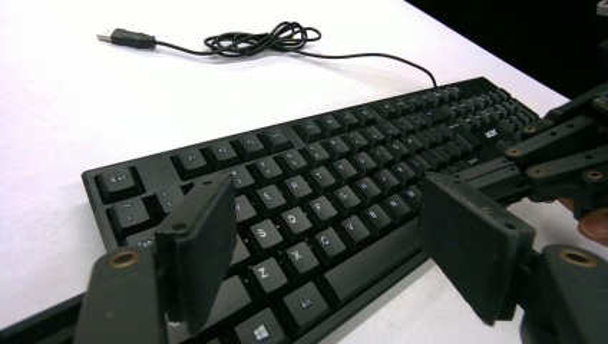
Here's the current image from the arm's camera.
Camera-to-surface at (185, 72) range (inches)? Just the number. -> 10.6
Please tell me the depth of the surface at (222, 40) as seen from the camera. Use inches. Just the number. -> 12.2
Judging from the image, how far is the surface at (185, 72) from the surface at (326, 304) (inches)? Just the number. -> 8.8
How far apart are the surface at (172, 237) and the surface at (221, 62) in real space, point to point (inches)? Just the number. -> 10.2
The surface at (172, 237) closer than 1 inch to the lens? Yes or no? -> no
